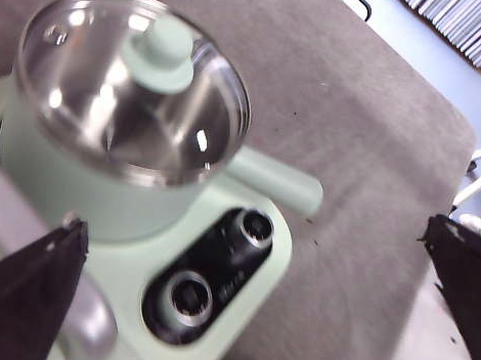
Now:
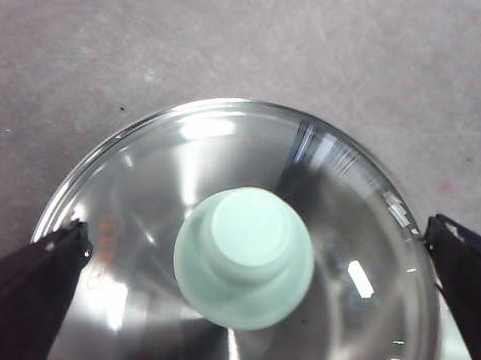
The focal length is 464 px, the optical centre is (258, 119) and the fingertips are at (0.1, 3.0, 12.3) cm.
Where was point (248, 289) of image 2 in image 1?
[162, 67]
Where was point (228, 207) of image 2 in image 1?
[163, 22]
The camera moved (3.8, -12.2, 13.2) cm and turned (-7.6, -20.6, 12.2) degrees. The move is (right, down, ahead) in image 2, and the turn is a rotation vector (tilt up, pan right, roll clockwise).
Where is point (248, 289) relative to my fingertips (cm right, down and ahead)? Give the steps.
Match in image 1: (162, 67)
Lens distortion: small
Corrected for the turn = (162, 67) rotated by (7.6, 20.6, -12.2) degrees = (314, 8)
Disparity in y = 8 − 289 = -281 px
Pixels from centre = 8 − 119 = -111 px
Depth = (focal length × move down − pixels from centre × move ahead) ÷ disparity = (464 × (-12.2) − (-111) × 13.2) ÷ (-281) = (-5660.8 − (-1465.2)) ÷ (-281) = -4195.6 ÷ (-281) = 14.9 cm
Right of the camera = (x − centre x) × depth ÷ focal length = (248 − 258) × 14.9 ÷ 464 = -0.3 cm
Down from the camera = (y − centre y) × depth ÷ focal length = (289 − 119) × 14.9 ÷ 464 = 5.5 cm
From the fingertips = (right, down, depth) − fingertips = (-0.3, 5.5, 14.9) − (0.1, 3.0, 12.3) = (-0.4, 2.5, 2.6) cm
Between the fingers? no
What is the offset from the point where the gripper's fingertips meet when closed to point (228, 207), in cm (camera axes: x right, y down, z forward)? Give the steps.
Match in image 1: (163, 22)
Lens distortion: small
Corrected for the turn = (163, 22) rotated by (7.6, 20.6, -12.2) degrees = (305, -37)
Disparity in y = -37 − 207 = -244 px
Pixels from centre = -37 − 119 = -156 px
Depth = (focal length × move down − pixels from centre × move ahead) ÷ disparity = (464 × (-12.2) − (-156) × 13.2) ÷ (-244) = (-5660.8 − (-2059.2)) ÷ (-244) = -3601.6 ÷ (-244) = 14.8 cm
Right of the camera = (x − centre x) × depth ÷ focal length = (228 − 258) × 14.8 ÷ 464 = -1.0 cm
Down from the camera = (y − centre y) × depth ÷ focal length = (207 − 119) × 14.8 ÷ 464 = 2.8 cm
From the fingertips = (right, down, depth) − fingertips = (-1.0, 2.8, 14.8) − (0.1, 3.0, 12.3) = (-1.1, -0.2, 2.5) cm
Between the fingers? no
